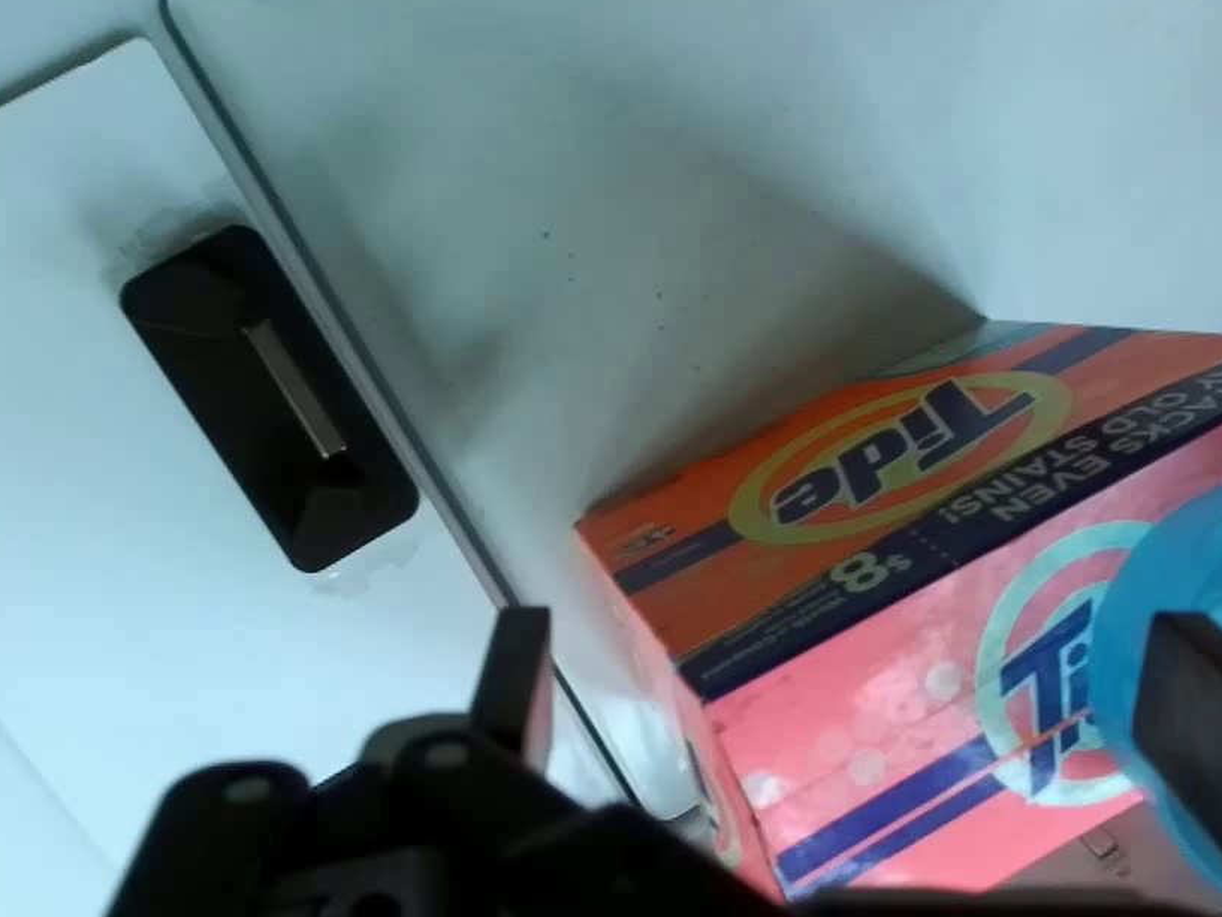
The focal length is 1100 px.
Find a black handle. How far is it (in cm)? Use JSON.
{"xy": [269, 403], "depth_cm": 44.7}
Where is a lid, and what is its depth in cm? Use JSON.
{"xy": [717, 163], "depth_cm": 48.6}
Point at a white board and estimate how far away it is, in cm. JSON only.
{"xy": [45, 433], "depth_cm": 44.6}
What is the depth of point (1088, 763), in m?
0.327
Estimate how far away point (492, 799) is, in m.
0.107
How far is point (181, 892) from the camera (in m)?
0.093
